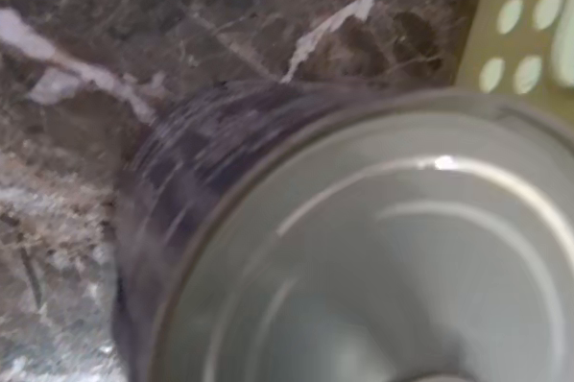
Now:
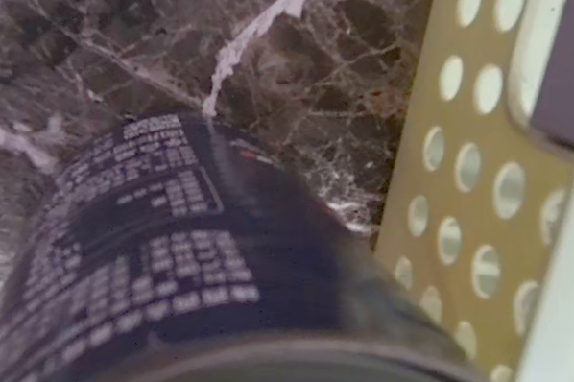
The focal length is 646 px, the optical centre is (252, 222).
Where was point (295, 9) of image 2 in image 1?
[362, 13]
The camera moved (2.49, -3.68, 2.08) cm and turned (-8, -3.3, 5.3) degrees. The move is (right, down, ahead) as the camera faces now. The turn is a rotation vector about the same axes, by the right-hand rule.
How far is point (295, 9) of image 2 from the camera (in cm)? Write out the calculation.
Match in image 1: (362, 13)
Lens distortion: small, but non-square pixels can throw off triangulation
Depth ≈ 14.9 cm
